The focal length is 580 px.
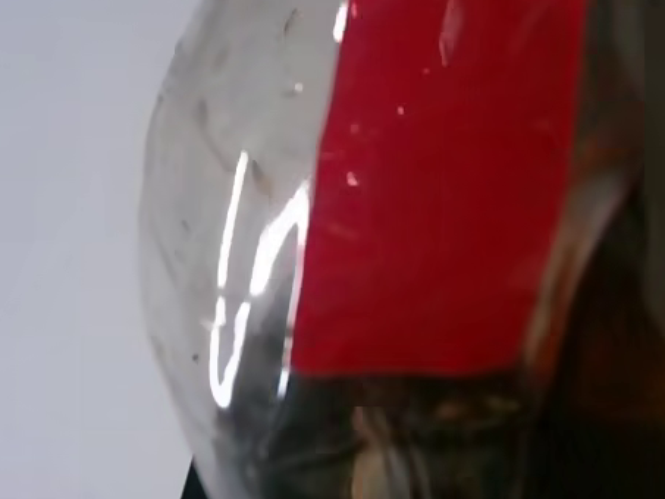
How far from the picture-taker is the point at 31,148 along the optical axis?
0.306 metres

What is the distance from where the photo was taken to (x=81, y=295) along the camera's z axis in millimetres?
306

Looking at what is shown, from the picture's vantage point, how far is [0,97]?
30.7cm

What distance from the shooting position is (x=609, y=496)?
6.4 cm

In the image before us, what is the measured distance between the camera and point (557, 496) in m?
0.064

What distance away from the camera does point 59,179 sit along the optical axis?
30.5 centimetres

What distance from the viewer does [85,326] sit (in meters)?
0.306

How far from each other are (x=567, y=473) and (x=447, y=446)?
14mm

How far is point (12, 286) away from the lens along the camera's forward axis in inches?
12.18

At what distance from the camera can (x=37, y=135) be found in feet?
1.004

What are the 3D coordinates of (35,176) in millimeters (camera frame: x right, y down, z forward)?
(-155, -38, 307)

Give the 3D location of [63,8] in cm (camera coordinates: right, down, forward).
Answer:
(-14.1, -12.7, 30.3)

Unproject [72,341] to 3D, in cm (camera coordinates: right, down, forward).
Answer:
(-13.4, 4.7, 30.7)
